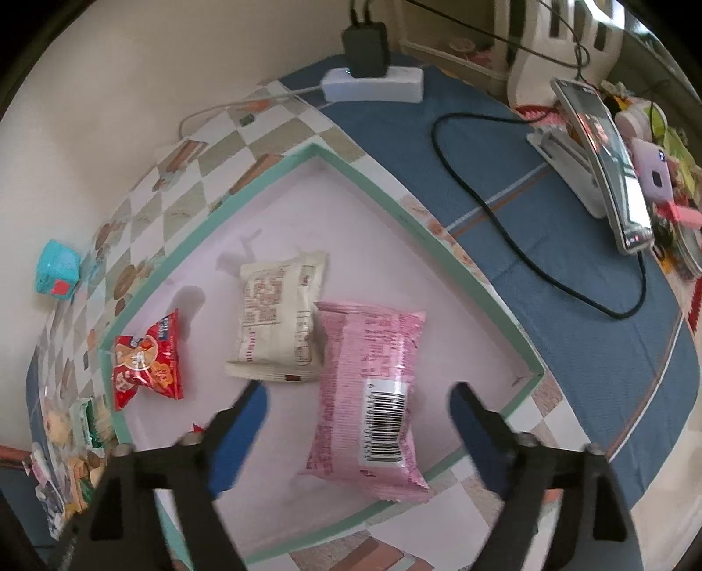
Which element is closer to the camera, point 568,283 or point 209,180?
point 568,283

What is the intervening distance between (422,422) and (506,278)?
0.108m

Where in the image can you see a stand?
(570, 165)

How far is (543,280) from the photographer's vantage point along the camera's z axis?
156mm

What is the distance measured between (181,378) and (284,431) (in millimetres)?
102

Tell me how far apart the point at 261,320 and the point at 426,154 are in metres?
0.191

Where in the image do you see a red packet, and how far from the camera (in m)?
(147,360), 0.156 m

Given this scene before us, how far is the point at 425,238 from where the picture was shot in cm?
15.4

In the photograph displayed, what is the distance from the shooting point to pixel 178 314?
200 mm

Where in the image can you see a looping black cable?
(483,197)

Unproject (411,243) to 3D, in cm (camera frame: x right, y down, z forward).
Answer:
(3.7, -4.4, 17.4)

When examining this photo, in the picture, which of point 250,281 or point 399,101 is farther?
point 399,101

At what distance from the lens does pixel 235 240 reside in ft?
0.687

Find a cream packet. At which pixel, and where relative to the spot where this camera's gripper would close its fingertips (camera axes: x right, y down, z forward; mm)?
(281, 316), offset (-46, -33, 29)

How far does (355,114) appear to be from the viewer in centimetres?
23.7

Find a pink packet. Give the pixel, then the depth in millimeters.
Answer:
(368, 394), 116 millimeters

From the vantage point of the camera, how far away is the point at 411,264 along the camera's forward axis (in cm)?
17.3

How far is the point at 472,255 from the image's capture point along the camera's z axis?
6.70 inches

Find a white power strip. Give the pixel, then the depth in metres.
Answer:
[372, 83], 0.219 metres

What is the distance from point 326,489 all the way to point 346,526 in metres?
0.035

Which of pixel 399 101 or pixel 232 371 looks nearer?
pixel 232 371

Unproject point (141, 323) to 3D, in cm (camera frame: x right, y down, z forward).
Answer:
(-20.9, 1.4, 20.3)

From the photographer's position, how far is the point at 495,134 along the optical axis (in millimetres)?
200
